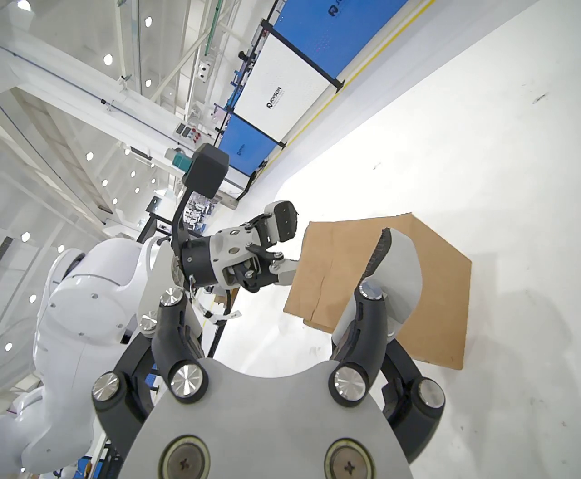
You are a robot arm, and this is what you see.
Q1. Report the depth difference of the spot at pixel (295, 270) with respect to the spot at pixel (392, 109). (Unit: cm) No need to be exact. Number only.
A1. -14

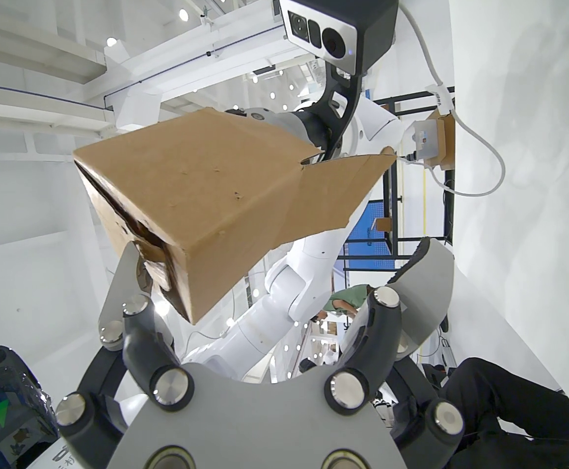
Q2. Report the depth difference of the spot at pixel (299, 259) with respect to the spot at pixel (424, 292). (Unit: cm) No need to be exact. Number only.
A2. 31

